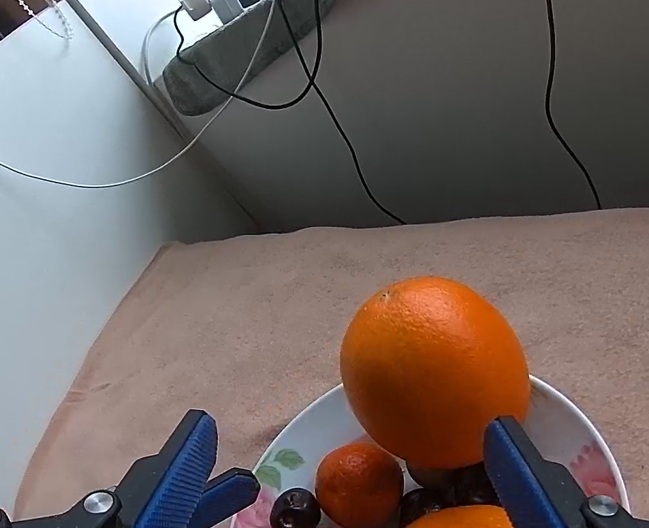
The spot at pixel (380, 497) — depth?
around 15 centimetres
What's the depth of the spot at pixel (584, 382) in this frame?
around 17 centimetres
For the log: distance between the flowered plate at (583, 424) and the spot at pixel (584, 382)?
around 5 centimetres
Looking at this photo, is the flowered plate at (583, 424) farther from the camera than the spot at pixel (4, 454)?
no
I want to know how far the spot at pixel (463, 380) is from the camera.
around 12 centimetres
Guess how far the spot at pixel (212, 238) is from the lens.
around 63 centimetres
